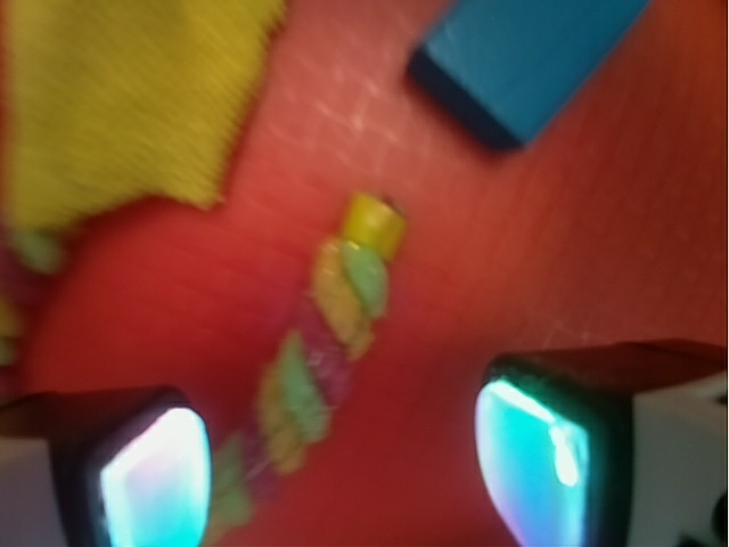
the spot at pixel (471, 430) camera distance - 0.100 m
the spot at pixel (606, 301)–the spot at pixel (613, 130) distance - 0.043 m
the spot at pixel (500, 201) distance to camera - 0.090 m
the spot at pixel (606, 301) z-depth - 0.094 m
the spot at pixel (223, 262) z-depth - 0.092 m
